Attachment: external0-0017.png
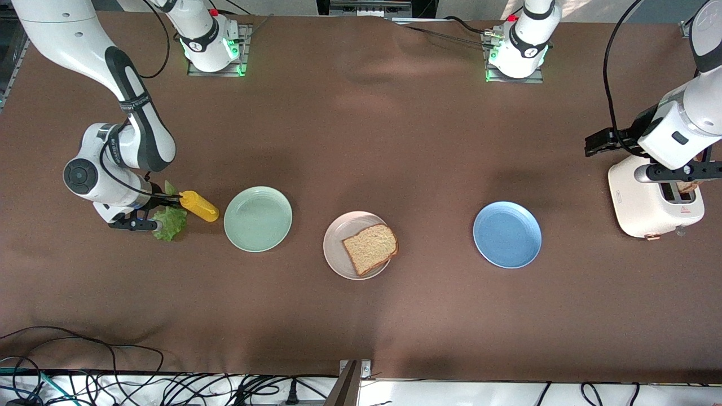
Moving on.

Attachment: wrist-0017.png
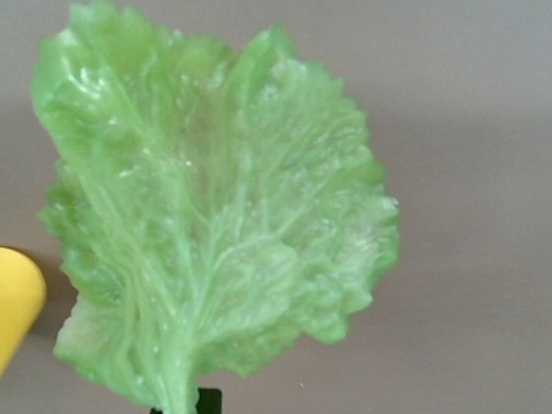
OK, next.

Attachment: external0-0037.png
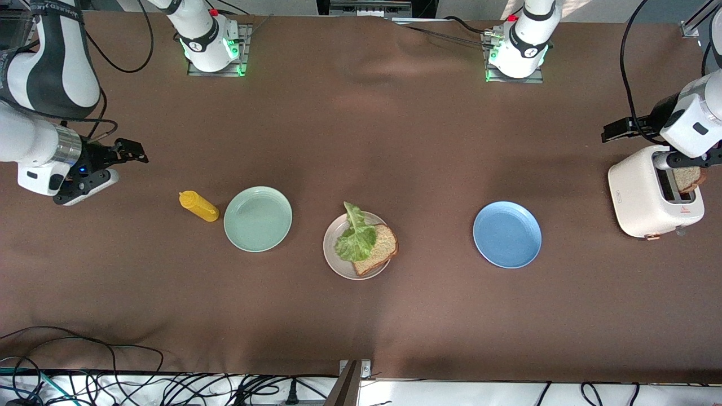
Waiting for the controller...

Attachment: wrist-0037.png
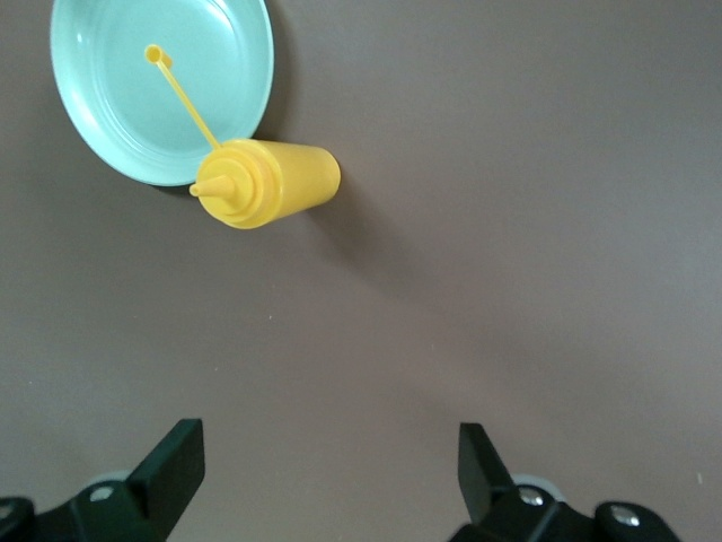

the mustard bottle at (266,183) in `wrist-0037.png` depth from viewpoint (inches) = 8.7
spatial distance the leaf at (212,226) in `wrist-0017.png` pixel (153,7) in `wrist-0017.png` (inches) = 5.9
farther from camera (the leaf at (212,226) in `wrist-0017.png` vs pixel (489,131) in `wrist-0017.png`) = pixel (489,131) in `wrist-0017.png`
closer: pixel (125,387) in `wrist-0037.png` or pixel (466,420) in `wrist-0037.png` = pixel (466,420) in `wrist-0037.png`
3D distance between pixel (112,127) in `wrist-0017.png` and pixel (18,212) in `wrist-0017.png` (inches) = 6.4
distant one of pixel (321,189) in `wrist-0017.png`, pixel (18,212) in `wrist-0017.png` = pixel (18,212) in `wrist-0017.png`
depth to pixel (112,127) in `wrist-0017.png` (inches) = 5.2
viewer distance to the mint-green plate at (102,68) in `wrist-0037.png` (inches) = 14.8
